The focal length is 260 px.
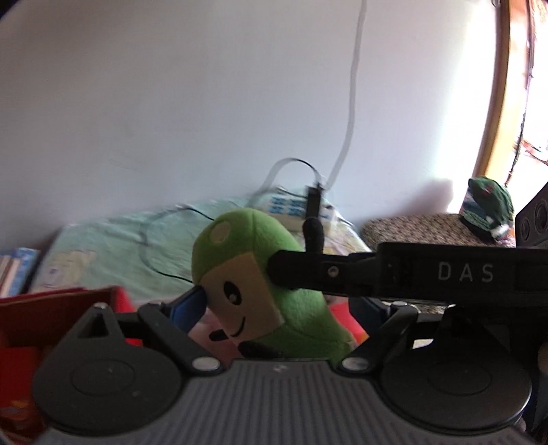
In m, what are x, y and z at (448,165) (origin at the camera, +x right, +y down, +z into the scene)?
(0.698, -0.257, 0.894)

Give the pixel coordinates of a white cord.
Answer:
[353,103]

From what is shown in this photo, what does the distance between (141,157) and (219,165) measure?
197 millimetres

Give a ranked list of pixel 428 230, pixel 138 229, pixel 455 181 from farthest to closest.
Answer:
1. pixel 455 181
2. pixel 428 230
3. pixel 138 229

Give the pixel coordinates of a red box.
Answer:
[45, 308]

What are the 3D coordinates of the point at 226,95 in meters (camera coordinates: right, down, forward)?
(-0.129, -0.300, 0.520)

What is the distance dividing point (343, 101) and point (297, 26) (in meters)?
0.241

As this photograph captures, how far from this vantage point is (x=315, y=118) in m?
0.623

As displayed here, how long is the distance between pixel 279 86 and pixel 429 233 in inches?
26.92

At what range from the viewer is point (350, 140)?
0.692 metres

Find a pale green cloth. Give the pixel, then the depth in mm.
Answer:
[113,240], 491 mm

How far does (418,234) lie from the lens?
2.583ft

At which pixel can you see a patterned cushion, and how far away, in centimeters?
[428, 229], 81.5 centimeters

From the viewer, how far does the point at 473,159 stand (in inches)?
36.76

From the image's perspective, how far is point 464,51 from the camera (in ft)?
2.000

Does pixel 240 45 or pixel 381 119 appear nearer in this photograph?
pixel 240 45

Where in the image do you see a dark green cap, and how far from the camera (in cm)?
(490, 205), 73.6 cm

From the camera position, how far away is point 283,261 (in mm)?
121

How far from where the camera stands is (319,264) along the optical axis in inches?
4.30

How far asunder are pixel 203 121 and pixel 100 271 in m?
0.400

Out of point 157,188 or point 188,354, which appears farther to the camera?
point 157,188

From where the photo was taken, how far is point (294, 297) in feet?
0.415
